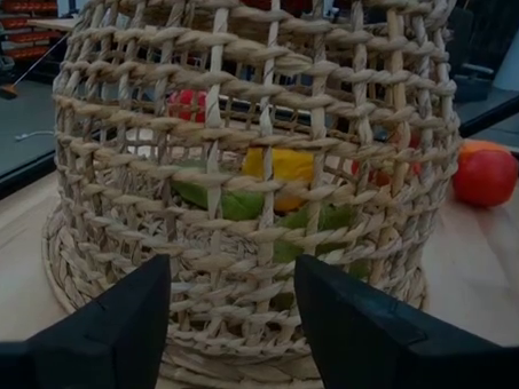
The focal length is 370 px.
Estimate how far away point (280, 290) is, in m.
0.205
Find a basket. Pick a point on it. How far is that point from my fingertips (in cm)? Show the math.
Where the fingertips would meet: pixel (238, 274), depth ≈ 11.0 cm
Basket: pixel (276, 96), depth ≈ 18.0 cm
Ahead = object depth − fingertip depth = 18.0 − 11.0 = 7.0 cm
Right of the fingertips ≈ 2.5 cm
Down from the fingertips ≈ -7.4 cm
Straight-line distance = √(ahead² + right² + down²) = √(7.0² + 2.5² + (-7.4)²) = 10.5 cm
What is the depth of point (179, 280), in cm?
21.7
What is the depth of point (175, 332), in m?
0.231
